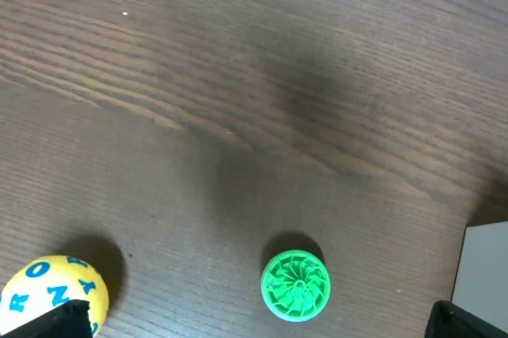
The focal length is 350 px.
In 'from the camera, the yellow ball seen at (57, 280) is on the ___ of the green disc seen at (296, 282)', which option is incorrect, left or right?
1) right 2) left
1)
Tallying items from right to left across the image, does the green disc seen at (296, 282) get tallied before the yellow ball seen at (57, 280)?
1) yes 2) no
1)
